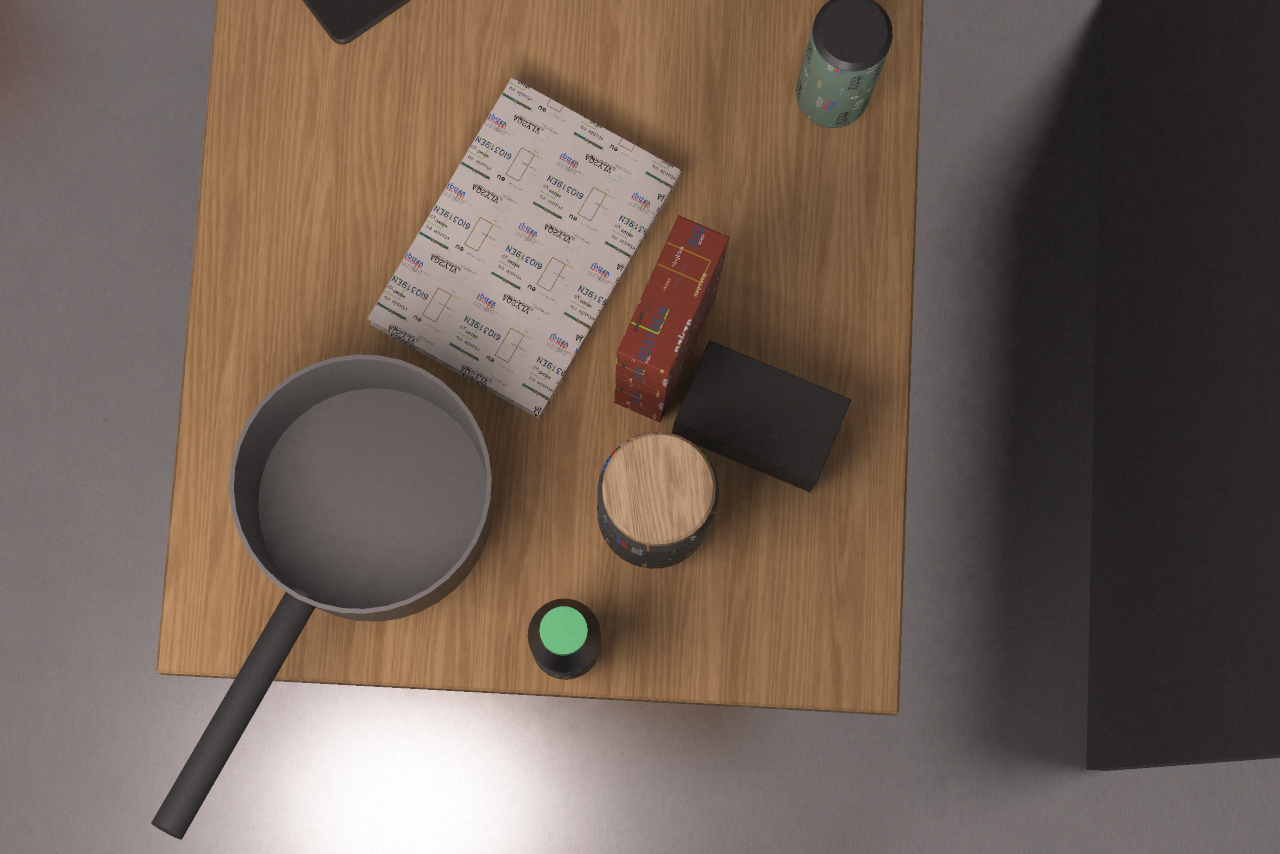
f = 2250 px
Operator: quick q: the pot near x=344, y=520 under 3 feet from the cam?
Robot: no
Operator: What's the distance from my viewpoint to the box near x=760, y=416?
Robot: Looking through the camera, the box near x=760, y=416 is about 5.0 feet away.
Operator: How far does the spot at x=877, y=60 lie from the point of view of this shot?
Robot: In camera coordinates, the spot at x=877, y=60 has a depth of 4.9 feet.
